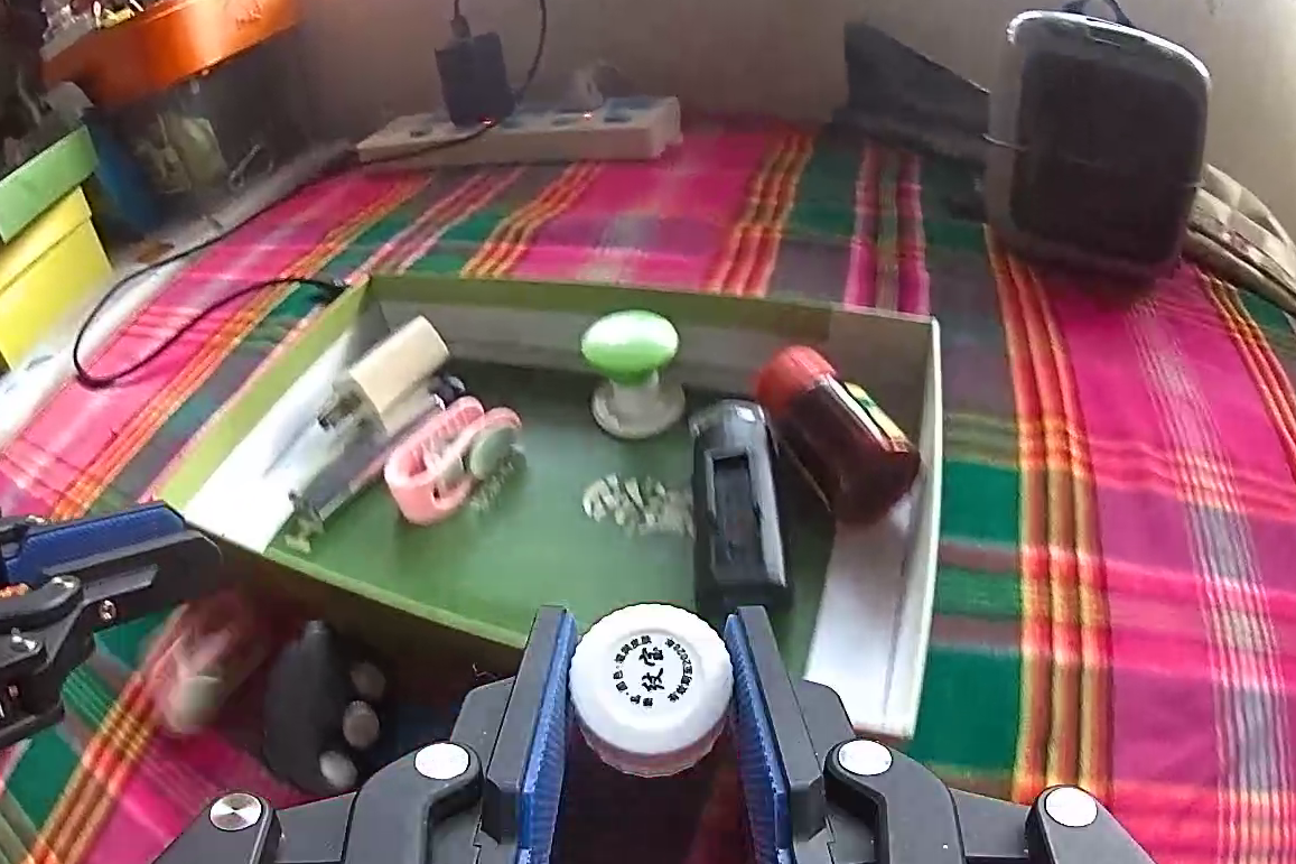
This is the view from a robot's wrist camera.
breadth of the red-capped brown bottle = 0.03 m
